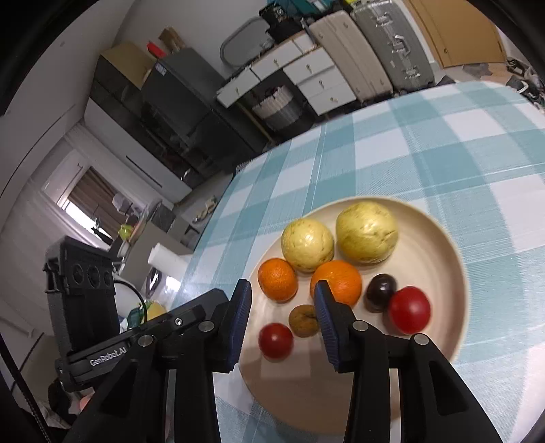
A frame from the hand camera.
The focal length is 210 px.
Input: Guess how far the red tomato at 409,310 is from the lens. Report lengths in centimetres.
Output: 10.8 cm
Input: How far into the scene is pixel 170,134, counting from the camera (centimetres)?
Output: 205.7 cm
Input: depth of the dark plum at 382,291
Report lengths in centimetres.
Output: 13.1 cm
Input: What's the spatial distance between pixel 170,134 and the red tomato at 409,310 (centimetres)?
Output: 273.4 cm
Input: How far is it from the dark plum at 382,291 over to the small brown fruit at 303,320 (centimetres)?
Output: 6.5 cm
